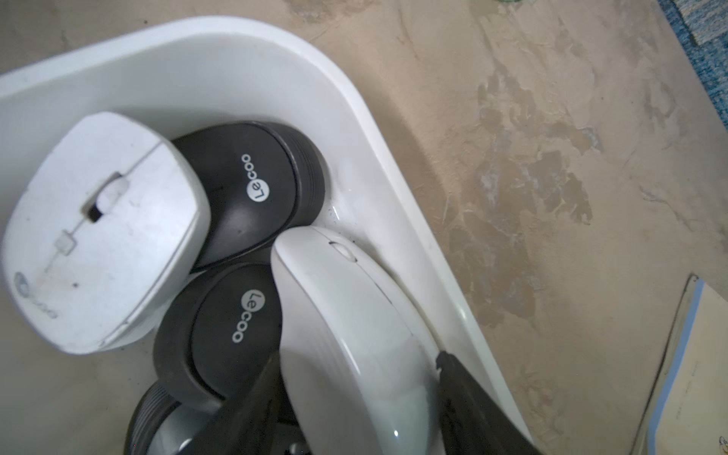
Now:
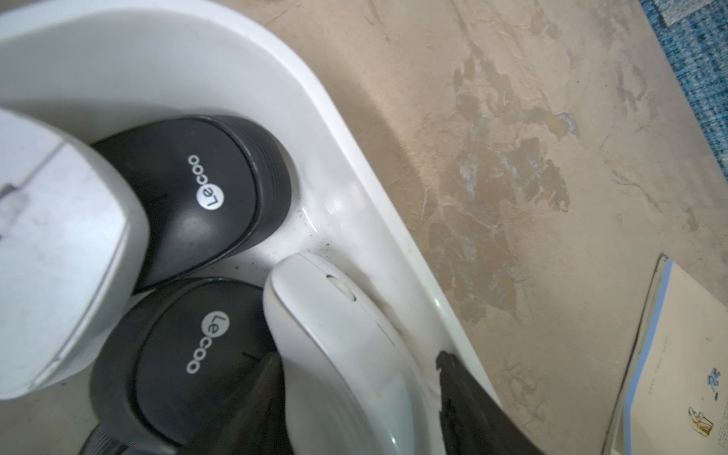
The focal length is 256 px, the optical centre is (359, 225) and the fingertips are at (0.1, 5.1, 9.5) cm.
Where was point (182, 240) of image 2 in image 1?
[232, 228]
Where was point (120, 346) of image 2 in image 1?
[176, 318]
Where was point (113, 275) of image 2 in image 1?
[181, 253]
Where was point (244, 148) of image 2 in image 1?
[288, 150]
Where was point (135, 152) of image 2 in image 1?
[200, 151]
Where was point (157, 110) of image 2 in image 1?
[219, 116]
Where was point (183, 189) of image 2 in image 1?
[236, 183]
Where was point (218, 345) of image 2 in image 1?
[256, 318]
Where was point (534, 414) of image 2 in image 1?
[551, 426]
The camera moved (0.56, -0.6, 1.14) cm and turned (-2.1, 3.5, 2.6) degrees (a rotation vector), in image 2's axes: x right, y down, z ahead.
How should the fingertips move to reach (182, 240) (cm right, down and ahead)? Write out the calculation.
Match in image 1: (232, 228)
Lens distortion: small
Without the rotation = (232, 228) rotated by (2.1, -3.5, -2.6) degrees = (212, 225)
Shift in x = 212 - 182 = 30 px
Pixels from centre = 212 - 359 = -147 px
Depth = (focal length * move right - pixels from centre * move ahead) / shift = (256 * 0.56 - (-147) * 1.14) / 30 = (143.36 - (-167.58)) / 30 = 310.94 / 30 = 10.4 cm
Right of the camera = (x - centre x) * depth / focal length = (182 - 359) * 10.4 / 256 = -7.2 cm
Down from the camera = (y - centre y) * depth / focal length = (240 - 225) * 10.4 / 256 = 0.6 cm
From the fingertips = (right, down, depth) - fingertips = (-7.2, 0.6, 10.4) - (0.1, 5.1, 9.5) = (-7.3, -4.5, 0.9) cm
Would closing now pinch that exact spot? no
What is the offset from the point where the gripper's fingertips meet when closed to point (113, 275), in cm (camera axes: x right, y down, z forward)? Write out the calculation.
Match in image 1: (181, 253)
Lens distortion: small
Without the rotation = (181, 253) rotated by (2.1, -3.5, -2.6) degrees = (159, 253)
Shift in x = 159 - 113 = 46 px
Pixels from centre = 159 - 359 = -200 px
Depth = (focal length * move right - pixels from centre * move ahead) / shift = (256 * 0.56 - (-200) * 1.14) / 46 = (143.36 - (-228)) / 46 = 371.36 / 46 = 8.1 cm
Right of the camera = (x - centre x) * depth / focal length = (113 - 359) * 8.1 / 256 = -7.8 cm
Down from the camera = (y - centre y) * depth / focal length = (275 - 225) * 8.1 / 256 = 1.6 cm
From the fingertips = (right, down, depth) - fingertips = (-7.8, 1.6, 8.1) - (0.1, 5.1, 9.5) = (-7.9, -3.5, -1.4) cm
Would closing now pinch that exact spot? no
